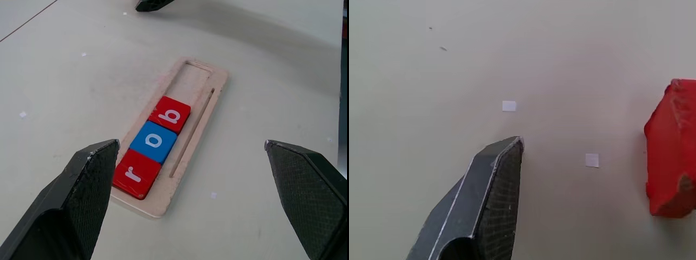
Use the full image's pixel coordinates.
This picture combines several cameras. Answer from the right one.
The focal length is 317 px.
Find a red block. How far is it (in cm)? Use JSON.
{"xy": [684, 145], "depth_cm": 7.5}
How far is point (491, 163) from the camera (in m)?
0.074
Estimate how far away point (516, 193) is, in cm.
9.2
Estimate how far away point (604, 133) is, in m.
0.111
